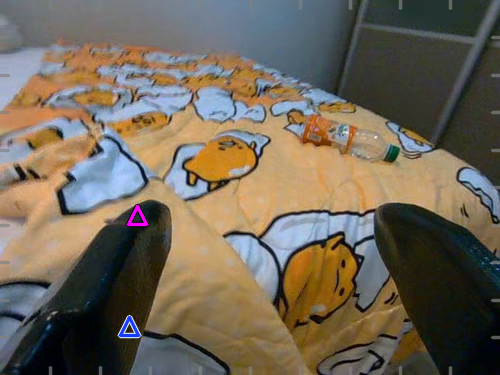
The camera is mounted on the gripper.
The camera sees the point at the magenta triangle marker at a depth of 3 in.
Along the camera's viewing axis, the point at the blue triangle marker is 3 in out.
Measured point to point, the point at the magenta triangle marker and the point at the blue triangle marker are 1 in apart.
